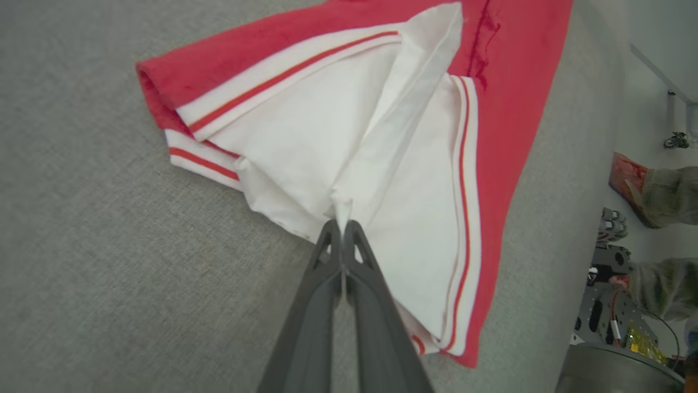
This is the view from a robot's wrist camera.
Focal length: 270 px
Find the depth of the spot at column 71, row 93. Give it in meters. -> 0.129 m
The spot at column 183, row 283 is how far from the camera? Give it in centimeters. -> 11.7 cm
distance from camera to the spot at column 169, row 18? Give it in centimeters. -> 15.9 cm
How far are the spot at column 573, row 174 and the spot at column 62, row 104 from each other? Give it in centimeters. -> 37.6 cm
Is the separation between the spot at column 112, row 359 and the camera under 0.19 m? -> yes
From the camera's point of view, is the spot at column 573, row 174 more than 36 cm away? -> no
